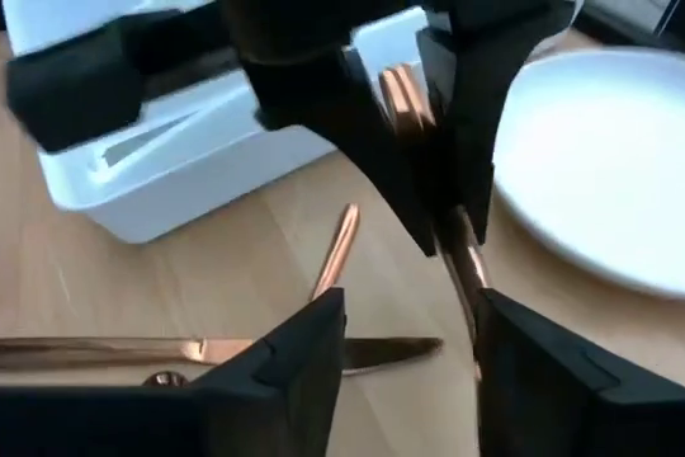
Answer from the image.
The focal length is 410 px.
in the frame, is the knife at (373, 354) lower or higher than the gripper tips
Lower.

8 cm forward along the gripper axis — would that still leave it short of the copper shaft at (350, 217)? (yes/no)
Yes.

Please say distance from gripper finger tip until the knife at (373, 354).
9.3 cm.

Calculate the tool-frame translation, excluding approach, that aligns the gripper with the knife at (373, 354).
Left 1.1 cm; down 6.6 cm.

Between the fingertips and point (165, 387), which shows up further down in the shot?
Point (165, 387).

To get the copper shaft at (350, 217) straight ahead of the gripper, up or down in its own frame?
Down.

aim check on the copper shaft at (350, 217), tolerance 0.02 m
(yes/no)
No.

